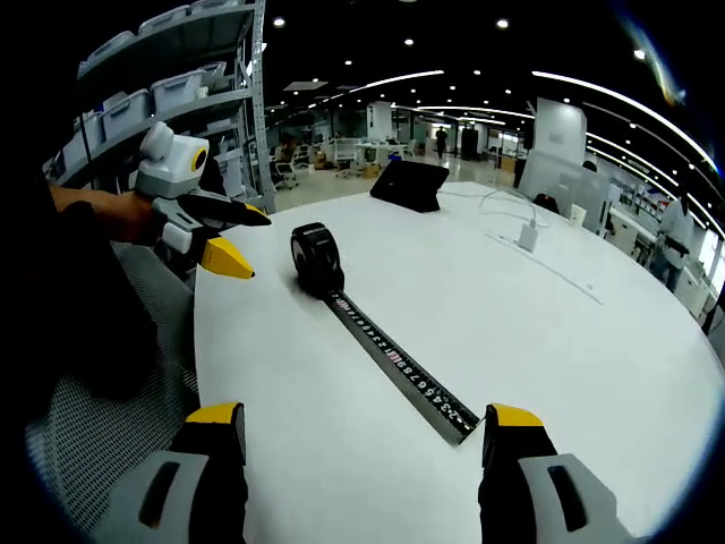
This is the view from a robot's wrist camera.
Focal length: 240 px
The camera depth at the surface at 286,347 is 9.7 inches.
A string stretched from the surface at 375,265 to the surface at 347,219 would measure 8.6 inches.
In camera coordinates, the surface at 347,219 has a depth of 21.4 inches.
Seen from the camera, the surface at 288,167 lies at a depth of 160.8 inches.
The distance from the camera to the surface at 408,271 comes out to 14.1 inches.
